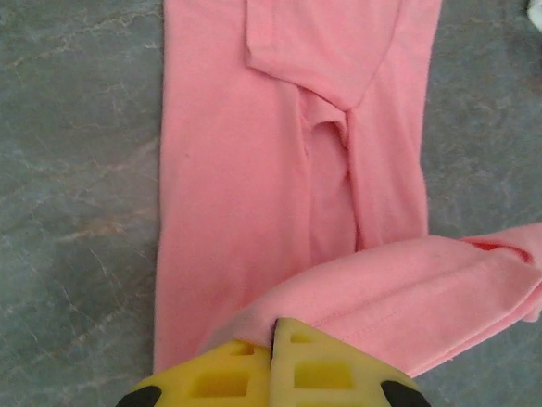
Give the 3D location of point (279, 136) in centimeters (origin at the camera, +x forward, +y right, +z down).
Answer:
(25.0, 0.6, -4.6)

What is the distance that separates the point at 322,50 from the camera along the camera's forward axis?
0.266m

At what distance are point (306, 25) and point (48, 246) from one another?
22.0cm

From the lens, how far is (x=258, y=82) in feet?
0.804

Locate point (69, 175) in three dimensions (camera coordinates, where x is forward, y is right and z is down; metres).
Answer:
(0.192, -0.108, -0.015)

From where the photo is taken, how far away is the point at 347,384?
70mm

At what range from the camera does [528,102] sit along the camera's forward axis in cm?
39.0

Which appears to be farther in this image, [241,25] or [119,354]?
[241,25]

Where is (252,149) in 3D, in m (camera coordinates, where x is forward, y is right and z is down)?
(0.241, -0.012, -0.035)

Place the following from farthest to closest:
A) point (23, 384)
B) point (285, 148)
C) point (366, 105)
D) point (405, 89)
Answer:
point (405, 89)
point (366, 105)
point (285, 148)
point (23, 384)

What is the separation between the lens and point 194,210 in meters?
0.220

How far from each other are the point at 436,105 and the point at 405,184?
87mm

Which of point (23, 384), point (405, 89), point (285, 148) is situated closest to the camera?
point (23, 384)

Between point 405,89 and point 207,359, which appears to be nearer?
point 207,359

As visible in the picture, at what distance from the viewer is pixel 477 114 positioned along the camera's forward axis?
0.349 meters

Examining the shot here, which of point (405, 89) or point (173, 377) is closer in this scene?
point (173, 377)

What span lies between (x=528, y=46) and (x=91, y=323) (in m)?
0.486

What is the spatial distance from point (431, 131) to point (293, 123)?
0.472 feet

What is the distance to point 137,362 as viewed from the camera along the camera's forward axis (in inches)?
7.94

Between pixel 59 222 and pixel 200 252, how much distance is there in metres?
0.078

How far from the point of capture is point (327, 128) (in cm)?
26.0

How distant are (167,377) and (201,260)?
0.507 ft

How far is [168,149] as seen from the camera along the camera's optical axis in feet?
0.707
